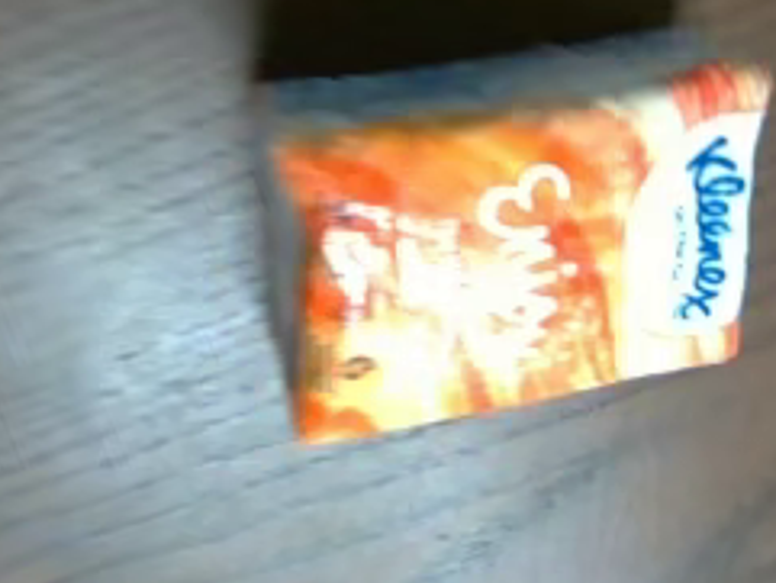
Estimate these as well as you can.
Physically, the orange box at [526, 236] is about 6.8 cm in length.
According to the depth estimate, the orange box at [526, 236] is 14.7 cm from the camera.
